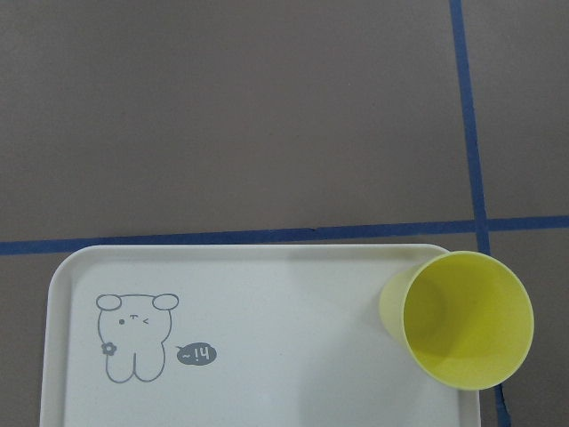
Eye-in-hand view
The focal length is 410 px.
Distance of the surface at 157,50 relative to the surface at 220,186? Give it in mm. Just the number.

123

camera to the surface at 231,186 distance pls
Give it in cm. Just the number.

32.3

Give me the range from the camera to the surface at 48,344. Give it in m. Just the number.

0.294

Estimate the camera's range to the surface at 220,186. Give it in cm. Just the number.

32.2

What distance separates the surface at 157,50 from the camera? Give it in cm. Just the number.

33.5

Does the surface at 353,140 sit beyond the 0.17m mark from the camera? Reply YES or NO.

YES

